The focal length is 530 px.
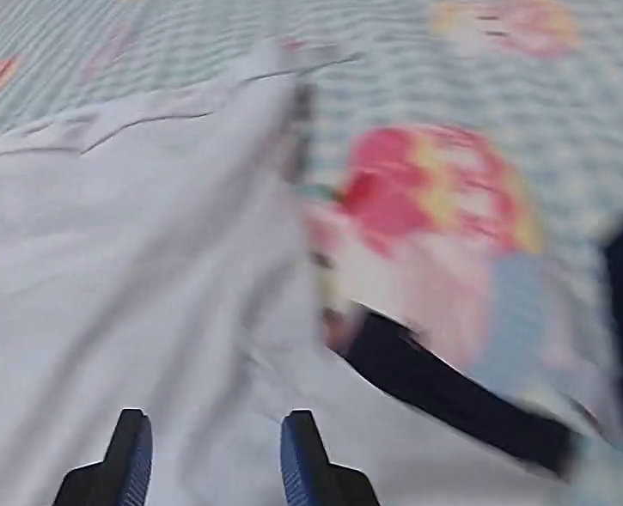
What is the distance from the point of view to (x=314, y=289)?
11.11 inches

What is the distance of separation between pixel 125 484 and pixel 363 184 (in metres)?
0.276

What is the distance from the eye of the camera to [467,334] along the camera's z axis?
0.794ft

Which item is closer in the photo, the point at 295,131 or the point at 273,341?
the point at 273,341

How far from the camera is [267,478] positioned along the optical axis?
7.81 inches

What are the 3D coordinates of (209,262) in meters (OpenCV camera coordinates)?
(-0.060, 0.005, 0.307)

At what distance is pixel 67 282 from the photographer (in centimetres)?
30.8

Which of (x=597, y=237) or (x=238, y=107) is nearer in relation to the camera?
(x=597, y=237)

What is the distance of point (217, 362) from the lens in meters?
0.246

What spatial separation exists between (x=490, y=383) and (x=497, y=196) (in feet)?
0.434

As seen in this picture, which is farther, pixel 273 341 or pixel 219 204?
pixel 219 204

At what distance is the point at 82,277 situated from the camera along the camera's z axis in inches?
12.20

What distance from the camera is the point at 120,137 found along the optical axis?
1.428 feet

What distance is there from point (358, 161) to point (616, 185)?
0.593 feet

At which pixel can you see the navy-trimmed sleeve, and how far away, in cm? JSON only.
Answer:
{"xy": [455, 402], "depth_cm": 21.3}

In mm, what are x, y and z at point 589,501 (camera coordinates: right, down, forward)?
(113, 91, 169)

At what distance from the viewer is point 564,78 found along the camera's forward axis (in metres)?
0.400

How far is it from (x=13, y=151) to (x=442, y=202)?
1.318 ft
